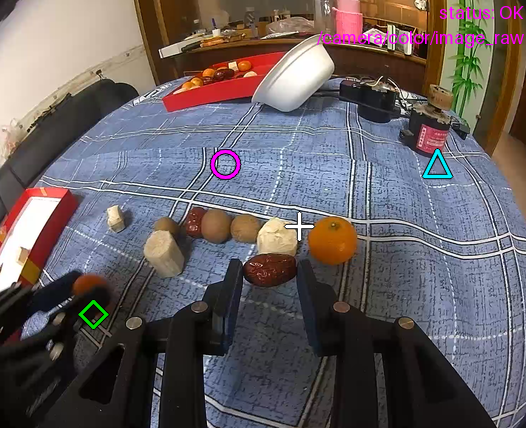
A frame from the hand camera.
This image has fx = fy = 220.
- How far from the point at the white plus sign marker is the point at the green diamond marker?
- 0.169 m
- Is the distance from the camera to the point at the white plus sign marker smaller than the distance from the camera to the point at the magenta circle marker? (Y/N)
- Y
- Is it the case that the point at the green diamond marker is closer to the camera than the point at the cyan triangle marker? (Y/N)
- Y
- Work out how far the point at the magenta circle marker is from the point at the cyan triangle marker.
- 0.251 m
